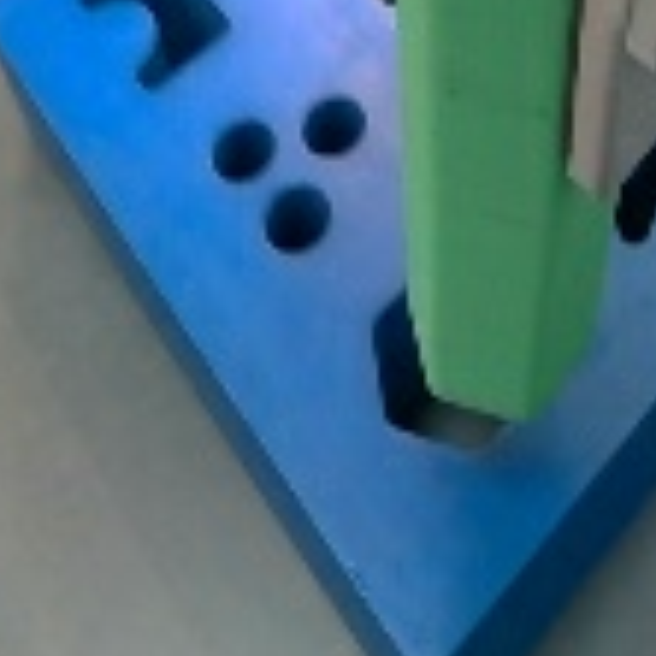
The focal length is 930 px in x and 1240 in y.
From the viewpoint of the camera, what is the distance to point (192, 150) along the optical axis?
0.279 m

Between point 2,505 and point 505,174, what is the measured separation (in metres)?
0.209

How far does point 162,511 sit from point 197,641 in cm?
3.3

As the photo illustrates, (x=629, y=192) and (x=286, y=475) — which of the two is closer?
(x=286, y=475)

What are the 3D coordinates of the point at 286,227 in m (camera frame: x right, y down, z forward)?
(-0.012, -0.022, 0.274)

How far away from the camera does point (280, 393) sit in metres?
0.239

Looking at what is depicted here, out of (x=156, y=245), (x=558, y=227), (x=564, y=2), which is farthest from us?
(x=156, y=245)

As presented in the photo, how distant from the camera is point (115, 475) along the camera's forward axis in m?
0.297

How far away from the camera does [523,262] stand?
15.3 centimetres

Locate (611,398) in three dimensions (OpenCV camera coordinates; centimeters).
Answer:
(7.0, 1.3, 22.2)

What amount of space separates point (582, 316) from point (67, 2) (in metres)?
0.211

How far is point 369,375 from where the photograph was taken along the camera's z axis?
237mm

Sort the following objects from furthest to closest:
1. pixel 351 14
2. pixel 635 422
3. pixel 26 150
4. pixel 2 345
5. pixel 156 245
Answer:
pixel 26 150 → pixel 2 345 → pixel 351 14 → pixel 156 245 → pixel 635 422

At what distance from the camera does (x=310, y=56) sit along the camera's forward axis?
0.288 m

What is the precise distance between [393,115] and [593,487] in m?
0.103

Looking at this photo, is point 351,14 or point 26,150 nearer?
point 351,14

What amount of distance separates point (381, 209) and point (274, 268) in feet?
0.104

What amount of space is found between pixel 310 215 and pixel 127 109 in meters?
0.064

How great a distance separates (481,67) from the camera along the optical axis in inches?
5.14

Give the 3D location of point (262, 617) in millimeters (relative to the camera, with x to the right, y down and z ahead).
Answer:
(-17, 60, 269)

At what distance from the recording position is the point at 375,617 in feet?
0.701

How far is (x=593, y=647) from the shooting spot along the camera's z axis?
0.249 m

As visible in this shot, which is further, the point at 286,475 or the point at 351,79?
the point at 351,79
